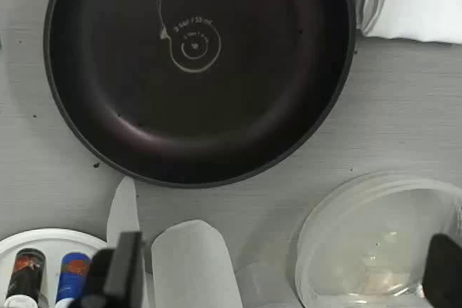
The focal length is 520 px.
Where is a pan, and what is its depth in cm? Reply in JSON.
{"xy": [198, 32], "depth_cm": 54.7}
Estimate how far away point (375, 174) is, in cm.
66.2
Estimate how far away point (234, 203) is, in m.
0.68
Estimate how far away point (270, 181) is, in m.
0.66
